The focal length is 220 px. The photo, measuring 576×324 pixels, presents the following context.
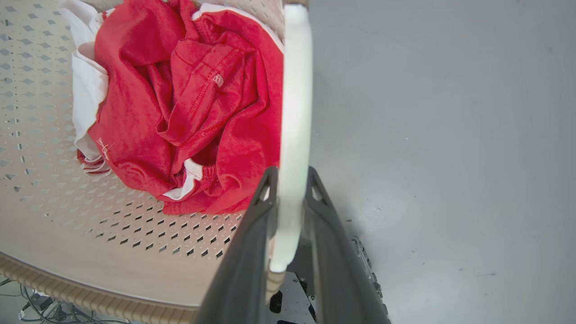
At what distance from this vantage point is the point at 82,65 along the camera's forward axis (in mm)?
221
